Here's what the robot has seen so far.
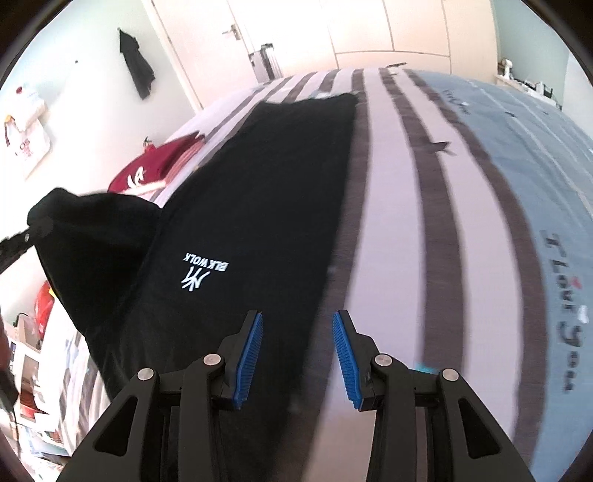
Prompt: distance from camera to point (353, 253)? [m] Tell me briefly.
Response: Close to 0.197 meters.

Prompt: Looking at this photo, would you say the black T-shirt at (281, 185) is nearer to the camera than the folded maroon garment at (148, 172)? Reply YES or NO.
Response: YES.

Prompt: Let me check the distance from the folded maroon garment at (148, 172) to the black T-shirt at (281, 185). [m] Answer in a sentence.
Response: It comes to 0.345 meters.

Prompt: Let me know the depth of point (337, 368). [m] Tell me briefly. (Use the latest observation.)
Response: 0.145 meters, roughly.

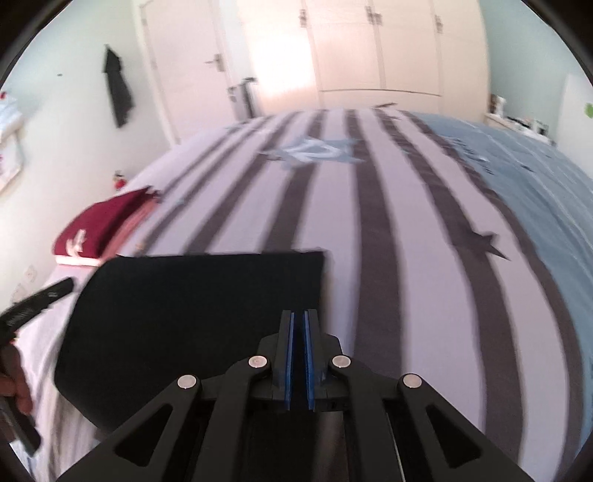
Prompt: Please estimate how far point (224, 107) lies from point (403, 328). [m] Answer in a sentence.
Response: The distance is about 2.183 meters.

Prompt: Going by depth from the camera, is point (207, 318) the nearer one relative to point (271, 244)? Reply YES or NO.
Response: YES.

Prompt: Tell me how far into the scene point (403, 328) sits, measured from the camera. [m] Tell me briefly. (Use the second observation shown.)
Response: 0.145 meters from the camera.

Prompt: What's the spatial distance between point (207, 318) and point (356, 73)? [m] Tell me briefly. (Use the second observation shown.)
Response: Roughly 1.440 meters.

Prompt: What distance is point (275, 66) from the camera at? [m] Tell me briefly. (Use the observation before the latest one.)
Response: Depth: 1.180 meters.

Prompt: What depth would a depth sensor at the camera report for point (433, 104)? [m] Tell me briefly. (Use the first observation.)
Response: Estimated at 0.353 meters.

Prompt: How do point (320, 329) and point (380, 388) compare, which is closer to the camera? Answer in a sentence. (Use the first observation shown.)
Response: That's point (380, 388).

